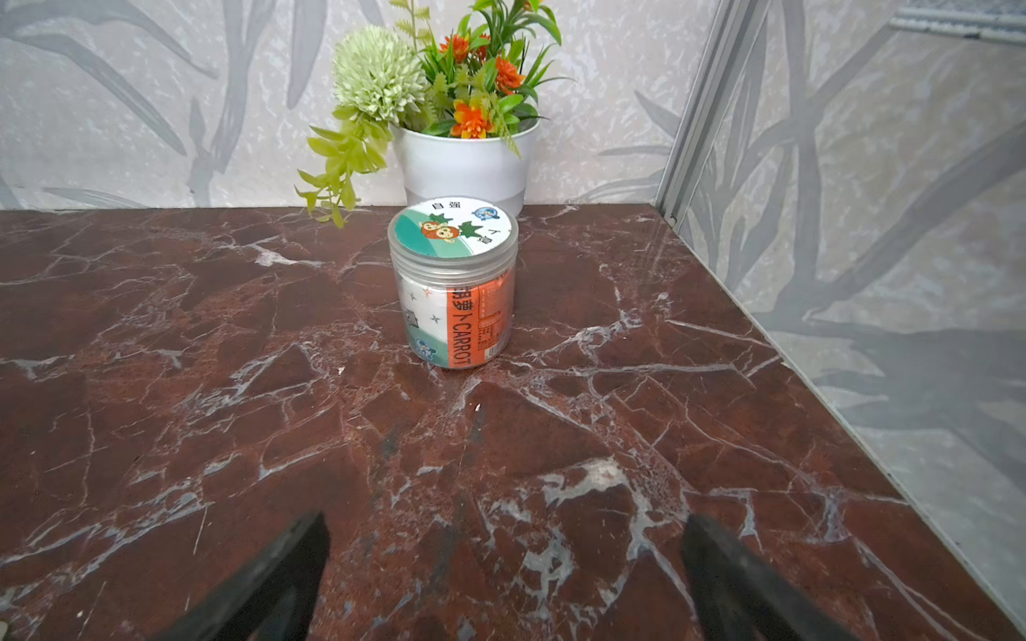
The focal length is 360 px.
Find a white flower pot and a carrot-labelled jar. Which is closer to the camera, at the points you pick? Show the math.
White flower pot: at (472, 167), depth ≈ 27.5 cm
Carrot-labelled jar: at (450, 236), depth ≈ 22.4 cm
Comparison: 22.4 < 27.5
Answer: carrot-labelled jar
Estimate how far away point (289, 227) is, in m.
0.391
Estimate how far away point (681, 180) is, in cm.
47.5
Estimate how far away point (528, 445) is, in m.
0.226
